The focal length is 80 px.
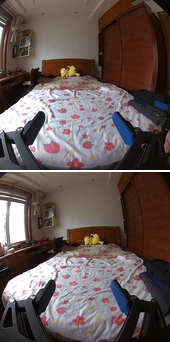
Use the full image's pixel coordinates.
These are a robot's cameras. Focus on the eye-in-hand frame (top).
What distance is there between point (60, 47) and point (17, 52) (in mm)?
1242

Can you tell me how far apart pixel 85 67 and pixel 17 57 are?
6.100ft

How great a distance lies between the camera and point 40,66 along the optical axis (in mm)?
1908

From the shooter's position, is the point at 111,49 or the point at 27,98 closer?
the point at 27,98

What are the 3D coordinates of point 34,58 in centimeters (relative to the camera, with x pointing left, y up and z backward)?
(134.0, 72.8, -181.6)

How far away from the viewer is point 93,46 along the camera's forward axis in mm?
2248

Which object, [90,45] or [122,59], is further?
[90,45]

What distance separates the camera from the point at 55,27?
1.824m

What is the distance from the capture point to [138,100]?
56.0 centimetres

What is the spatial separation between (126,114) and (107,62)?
1.530 meters

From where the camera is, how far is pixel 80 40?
210.9 centimetres

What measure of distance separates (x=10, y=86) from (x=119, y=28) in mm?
2232

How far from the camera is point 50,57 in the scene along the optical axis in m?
1.950

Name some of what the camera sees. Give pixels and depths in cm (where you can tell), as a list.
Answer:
- yellow plush toy (69, 71): 193.1 cm
- bed (74, 104)

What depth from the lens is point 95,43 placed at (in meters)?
2.242

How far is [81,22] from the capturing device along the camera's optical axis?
200.3 centimetres

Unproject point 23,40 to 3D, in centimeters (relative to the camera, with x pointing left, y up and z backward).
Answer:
(165.2, 126.2, -152.2)
